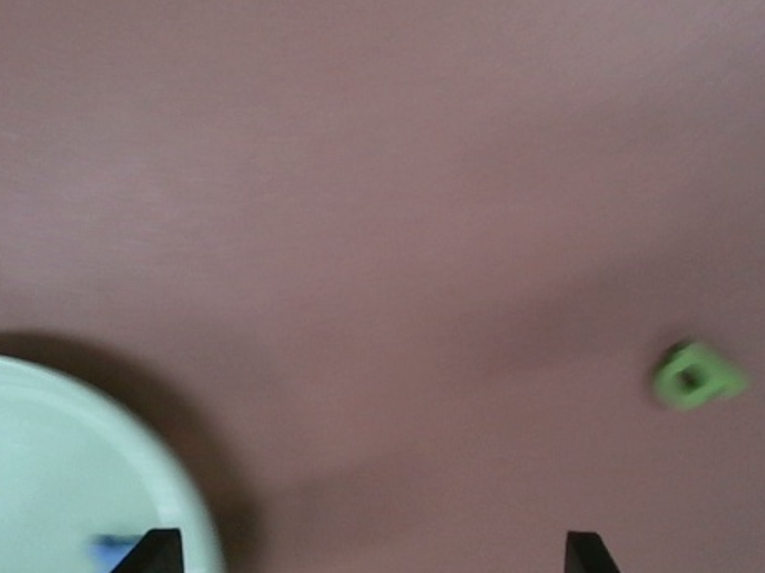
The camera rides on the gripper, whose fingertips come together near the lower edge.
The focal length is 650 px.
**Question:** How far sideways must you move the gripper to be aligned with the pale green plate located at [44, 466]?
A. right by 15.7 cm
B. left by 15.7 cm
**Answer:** B

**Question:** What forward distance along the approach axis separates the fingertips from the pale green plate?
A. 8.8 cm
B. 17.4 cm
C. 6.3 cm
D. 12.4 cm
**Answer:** D

